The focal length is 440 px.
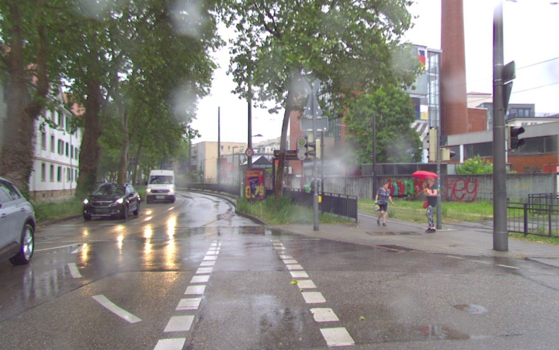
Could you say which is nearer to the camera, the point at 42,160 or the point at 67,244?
the point at 67,244

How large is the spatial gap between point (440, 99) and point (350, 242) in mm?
50402

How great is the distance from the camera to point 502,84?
32.3 ft

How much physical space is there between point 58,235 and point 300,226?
25.5 feet

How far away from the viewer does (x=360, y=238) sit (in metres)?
12.3

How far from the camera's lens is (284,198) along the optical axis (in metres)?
19.7

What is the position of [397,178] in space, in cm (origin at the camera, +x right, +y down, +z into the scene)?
(834, 25, 3029)

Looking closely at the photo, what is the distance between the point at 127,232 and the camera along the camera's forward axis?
14.4 meters

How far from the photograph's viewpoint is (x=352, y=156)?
49899 mm

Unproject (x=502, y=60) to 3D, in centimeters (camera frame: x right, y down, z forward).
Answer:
(520, -259, 984)

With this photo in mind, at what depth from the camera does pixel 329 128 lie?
47.4 ft

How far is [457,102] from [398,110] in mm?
12427

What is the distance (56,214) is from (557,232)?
1861cm

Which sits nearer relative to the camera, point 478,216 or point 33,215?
point 33,215

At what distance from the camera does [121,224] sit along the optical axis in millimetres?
17131

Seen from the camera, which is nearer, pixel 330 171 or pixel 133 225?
pixel 133 225

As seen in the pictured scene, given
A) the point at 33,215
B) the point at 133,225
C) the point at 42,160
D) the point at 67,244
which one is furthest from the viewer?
the point at 42,160

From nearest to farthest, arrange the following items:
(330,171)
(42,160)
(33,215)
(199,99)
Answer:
(33,215) < (199,99) < (42,160) < (330,171)

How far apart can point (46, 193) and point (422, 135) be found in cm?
4151

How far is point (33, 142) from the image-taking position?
58.0ft

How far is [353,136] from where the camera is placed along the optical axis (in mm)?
58771

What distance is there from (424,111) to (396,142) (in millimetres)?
8106

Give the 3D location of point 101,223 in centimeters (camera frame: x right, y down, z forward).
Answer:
(-705, 187, 1790)
